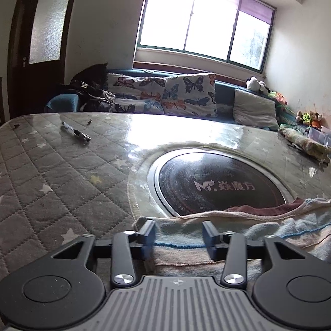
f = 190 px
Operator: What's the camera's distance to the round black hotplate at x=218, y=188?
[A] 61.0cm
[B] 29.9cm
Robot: B
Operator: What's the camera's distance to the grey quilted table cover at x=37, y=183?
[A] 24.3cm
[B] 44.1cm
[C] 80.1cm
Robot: A
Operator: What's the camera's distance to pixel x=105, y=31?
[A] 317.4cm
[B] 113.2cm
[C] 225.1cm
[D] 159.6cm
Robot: D
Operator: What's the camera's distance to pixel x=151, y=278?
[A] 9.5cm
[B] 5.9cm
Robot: B
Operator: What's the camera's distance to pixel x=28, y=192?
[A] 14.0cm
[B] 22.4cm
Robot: B
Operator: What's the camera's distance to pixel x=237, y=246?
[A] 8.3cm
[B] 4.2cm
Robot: A
